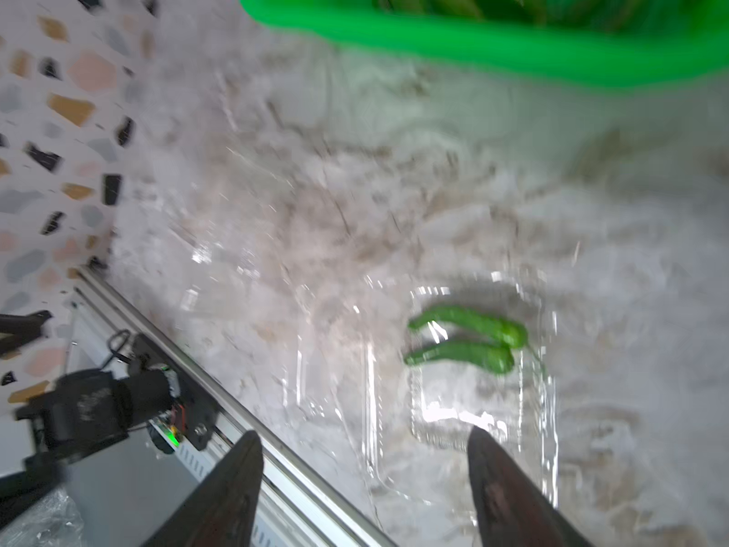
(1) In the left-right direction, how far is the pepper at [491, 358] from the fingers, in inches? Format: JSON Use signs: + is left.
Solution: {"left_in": -3.6}
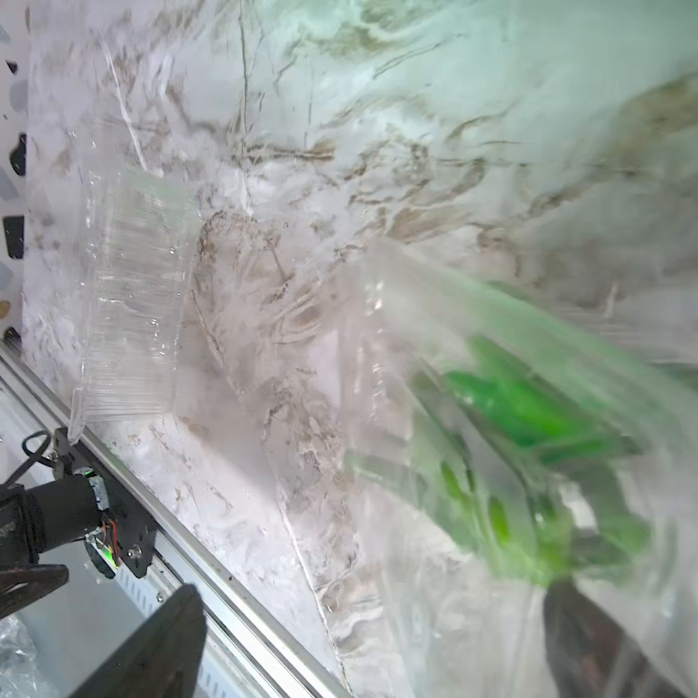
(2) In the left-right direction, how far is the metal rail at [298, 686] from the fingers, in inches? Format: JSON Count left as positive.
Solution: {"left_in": 2.5}
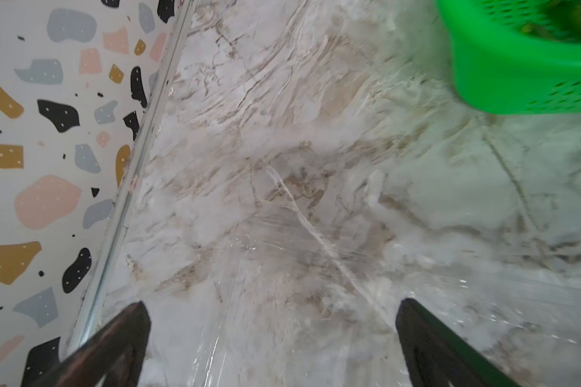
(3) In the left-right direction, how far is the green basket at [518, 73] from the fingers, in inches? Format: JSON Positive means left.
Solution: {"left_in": -5.5}
